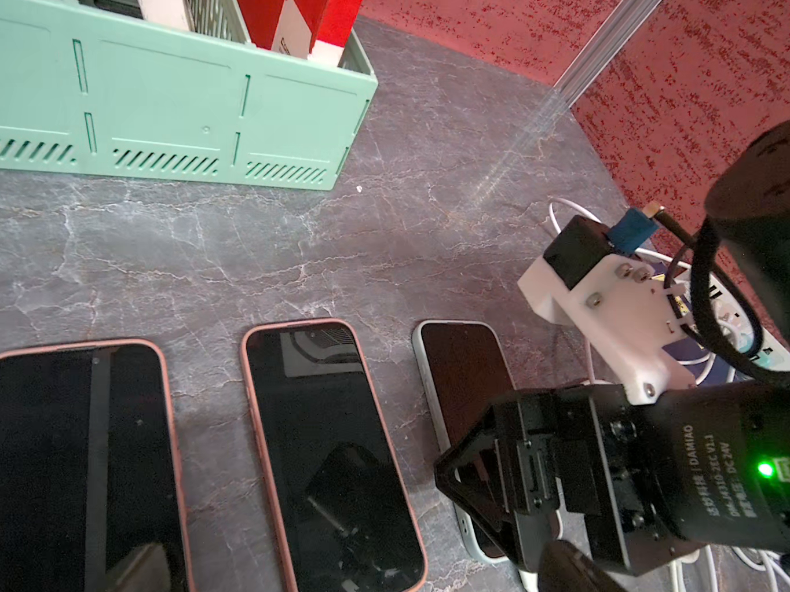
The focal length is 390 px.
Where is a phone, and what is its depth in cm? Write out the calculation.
Pixel: (343, 517)
Opposite edges: (266, 486), (395, 461)
Size in pixels = sqrt((395 - 266)^2 + (486 - 461)^2) = 131 px
Actual size: about 7.5 cm
Distance = focal length * actual size / size in pixels = 390 * 7.5 / 131 = 22.3 cm
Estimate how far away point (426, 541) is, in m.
0.22
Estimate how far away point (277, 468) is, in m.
0.20
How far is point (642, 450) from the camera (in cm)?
15.9
